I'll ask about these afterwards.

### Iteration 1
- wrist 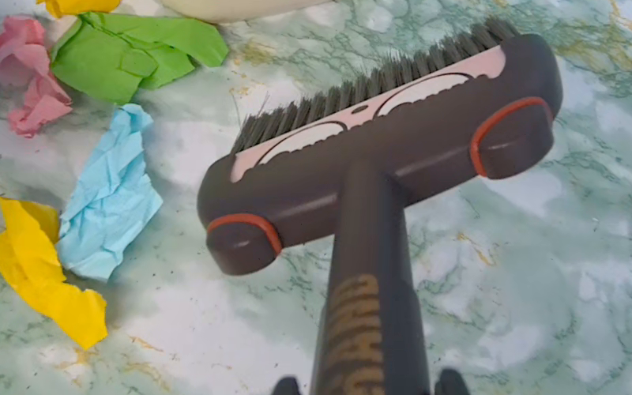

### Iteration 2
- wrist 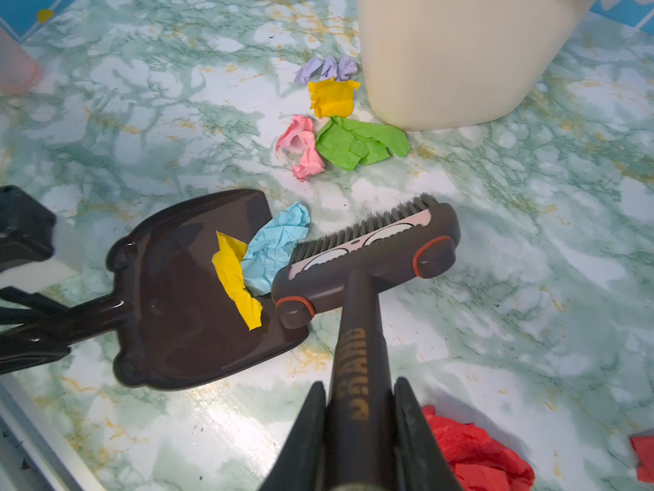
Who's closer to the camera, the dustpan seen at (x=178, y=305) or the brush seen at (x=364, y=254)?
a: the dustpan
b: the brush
b: the brush
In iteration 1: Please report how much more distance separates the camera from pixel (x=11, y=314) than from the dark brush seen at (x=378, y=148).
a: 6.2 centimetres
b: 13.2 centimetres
b: 13.2 centimetres
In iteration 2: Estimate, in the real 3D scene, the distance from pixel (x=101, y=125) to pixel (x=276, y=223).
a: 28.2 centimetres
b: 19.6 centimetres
a: 28.2 centimetres
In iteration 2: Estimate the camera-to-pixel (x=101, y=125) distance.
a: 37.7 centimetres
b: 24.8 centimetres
a: 37.7 centimetres
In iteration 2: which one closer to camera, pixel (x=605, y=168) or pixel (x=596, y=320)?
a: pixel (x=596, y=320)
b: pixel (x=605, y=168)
a: pixel (x=596, y=320)
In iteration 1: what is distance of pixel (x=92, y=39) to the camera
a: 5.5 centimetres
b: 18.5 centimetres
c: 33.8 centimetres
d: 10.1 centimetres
c: 33.8 centimetres
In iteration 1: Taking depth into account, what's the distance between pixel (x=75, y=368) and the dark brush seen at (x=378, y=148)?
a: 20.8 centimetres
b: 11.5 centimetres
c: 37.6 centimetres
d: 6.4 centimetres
a: 20.8 centimetres
